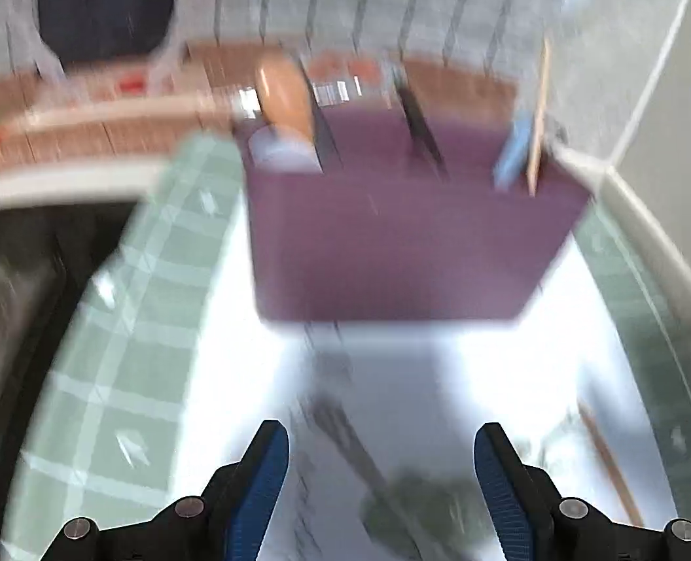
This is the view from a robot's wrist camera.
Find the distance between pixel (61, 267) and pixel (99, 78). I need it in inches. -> They're about 8.1 in apart.
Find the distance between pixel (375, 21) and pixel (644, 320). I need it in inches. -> They're about 13.4 in apart.
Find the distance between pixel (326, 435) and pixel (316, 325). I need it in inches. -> They're about 2.7 in apart.
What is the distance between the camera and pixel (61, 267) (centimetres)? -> That's 23.6 cm.
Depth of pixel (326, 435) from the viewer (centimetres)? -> Maybe 19.2 cm.
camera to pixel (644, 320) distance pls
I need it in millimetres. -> Somewhere near 267 mm.
